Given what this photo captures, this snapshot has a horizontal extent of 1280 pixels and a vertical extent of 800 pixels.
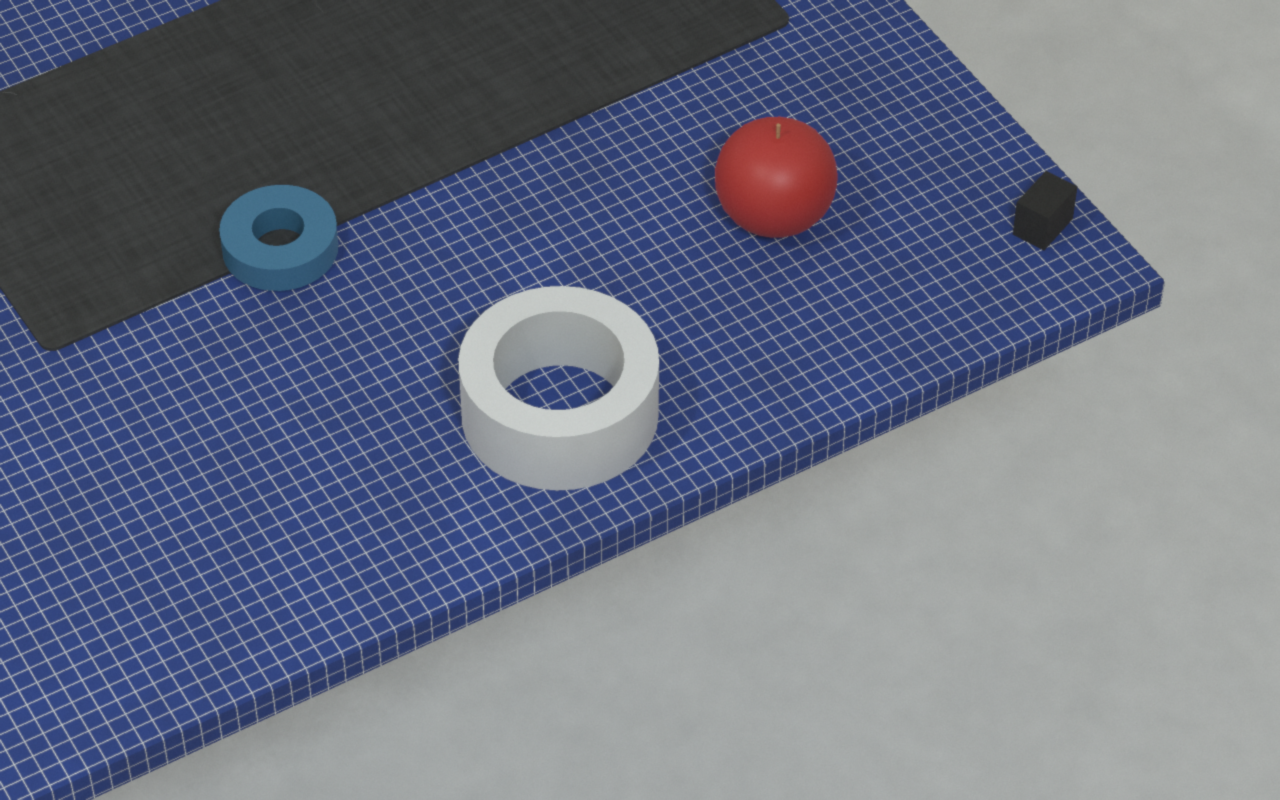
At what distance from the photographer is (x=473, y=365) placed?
78.40 inches

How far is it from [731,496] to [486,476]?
0.143 meters

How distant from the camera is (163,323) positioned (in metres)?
2.076

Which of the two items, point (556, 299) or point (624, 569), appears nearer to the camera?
point (556, 299)

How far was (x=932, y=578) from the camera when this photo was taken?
2898 mm

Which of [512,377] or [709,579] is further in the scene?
[709,579]

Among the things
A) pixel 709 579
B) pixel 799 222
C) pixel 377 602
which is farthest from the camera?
pixel 709 579

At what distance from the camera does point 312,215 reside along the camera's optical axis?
2.105 metres

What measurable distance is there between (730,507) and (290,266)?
932 mm

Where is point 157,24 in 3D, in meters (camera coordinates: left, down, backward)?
(0.314, -0.244, -2.246)

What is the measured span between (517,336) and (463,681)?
0.852 m

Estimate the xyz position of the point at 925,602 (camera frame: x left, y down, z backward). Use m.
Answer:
(-0.238, 0.169, -2.881)

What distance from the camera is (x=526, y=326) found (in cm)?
202.1

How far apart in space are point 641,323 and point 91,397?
12.94 inches

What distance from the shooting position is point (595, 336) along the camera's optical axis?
6.648 ft

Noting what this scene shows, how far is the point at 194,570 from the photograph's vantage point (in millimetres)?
1954

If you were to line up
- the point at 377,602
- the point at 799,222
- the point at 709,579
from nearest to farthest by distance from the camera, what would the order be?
the point at 377,602
the point at 799,222
the point at 709,579

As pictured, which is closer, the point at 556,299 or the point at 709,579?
the point at 556,299

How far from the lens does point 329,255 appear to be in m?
2.095

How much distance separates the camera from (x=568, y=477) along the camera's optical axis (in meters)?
1.985

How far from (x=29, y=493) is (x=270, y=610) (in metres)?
0.168

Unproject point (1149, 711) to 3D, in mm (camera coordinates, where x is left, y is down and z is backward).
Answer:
(-415, 254, -2809)

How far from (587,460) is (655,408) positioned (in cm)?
5.7
